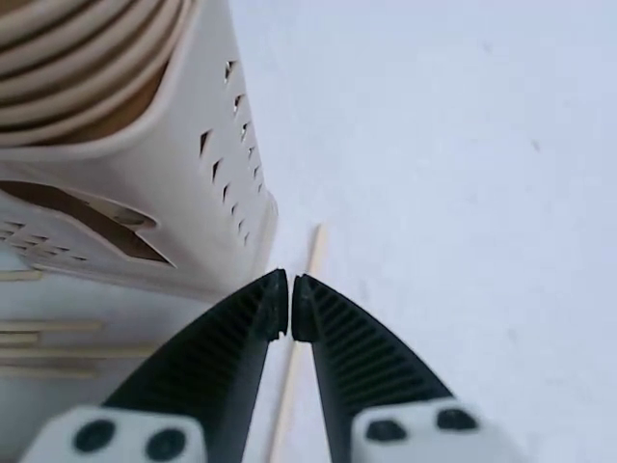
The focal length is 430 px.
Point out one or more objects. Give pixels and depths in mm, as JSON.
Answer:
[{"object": "single chopstick", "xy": [317, 252], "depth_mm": 249}, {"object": "basket wall", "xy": [194, 174], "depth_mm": 122}]

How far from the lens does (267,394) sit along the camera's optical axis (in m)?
0.221

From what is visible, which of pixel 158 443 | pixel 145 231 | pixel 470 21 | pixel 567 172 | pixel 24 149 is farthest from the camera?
pixel 470 21

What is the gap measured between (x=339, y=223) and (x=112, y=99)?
0.580ft

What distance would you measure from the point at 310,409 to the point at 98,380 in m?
0.111

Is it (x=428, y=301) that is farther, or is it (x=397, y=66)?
(x=397, y=66)

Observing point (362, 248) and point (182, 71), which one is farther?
point (362, 248)

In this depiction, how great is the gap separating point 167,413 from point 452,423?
52 millimetres

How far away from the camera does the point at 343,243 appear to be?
0.251m

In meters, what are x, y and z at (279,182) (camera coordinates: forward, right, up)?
(0.266, -0.023, 0.030)

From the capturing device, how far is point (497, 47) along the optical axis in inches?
11.63

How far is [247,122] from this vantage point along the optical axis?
164 millimetres

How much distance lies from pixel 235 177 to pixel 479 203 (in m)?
0.157

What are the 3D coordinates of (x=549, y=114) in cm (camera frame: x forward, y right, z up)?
(27.4, 14.7, 7.4)

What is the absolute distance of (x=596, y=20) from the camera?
0.303 metres

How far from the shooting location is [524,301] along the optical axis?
23.4 centimetres

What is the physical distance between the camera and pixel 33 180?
113 mm

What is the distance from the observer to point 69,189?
0.118 m
